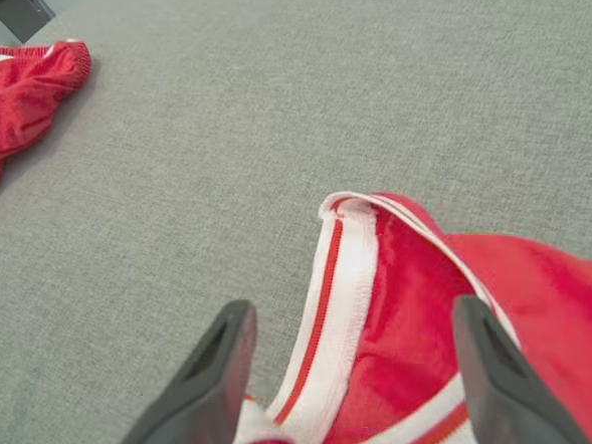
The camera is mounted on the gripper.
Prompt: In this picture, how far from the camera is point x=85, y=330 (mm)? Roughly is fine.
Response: 267

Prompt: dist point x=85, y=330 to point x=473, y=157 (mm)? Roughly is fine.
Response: 217

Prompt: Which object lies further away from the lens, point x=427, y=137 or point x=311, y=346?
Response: point x=427, y=137

